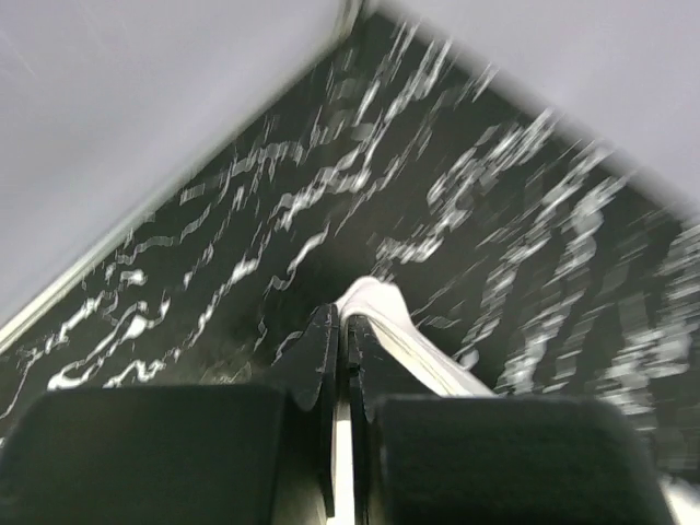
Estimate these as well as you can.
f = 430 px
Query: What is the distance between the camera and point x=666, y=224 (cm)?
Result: 50.2 cm
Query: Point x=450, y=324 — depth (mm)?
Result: 429 mm
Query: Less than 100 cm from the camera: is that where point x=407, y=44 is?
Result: Yes
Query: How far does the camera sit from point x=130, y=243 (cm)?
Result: 41.4 cm
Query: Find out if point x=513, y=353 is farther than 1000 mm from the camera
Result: No
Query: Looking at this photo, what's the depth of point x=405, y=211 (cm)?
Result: 46.4 cm
